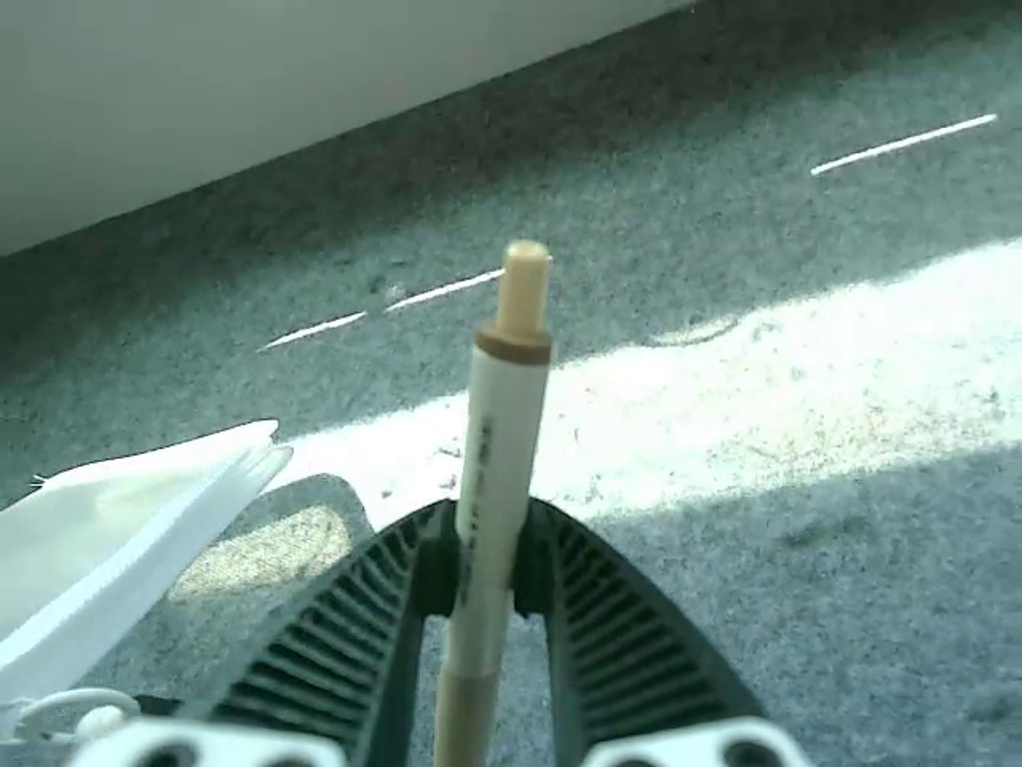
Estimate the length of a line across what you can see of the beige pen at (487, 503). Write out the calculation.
True size: about 1.1 cm
Opposite edges: (459, 500), (527, 509)
Apparent size = sqrt((527 - 459)^2 + (509 - 500)^2) = 69 px
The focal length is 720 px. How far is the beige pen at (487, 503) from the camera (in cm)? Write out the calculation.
Depth = focal length * true size / apparent size = 720 * 1.1 / 69 = 11.5 cm
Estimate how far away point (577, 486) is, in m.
0.319
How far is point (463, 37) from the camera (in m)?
0.444
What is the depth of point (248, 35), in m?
0.427
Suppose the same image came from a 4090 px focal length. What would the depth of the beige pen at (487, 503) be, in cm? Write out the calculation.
Depth = focal length * true size / apparent size = 4090 * 1.1 / 69 = 65.2 cm
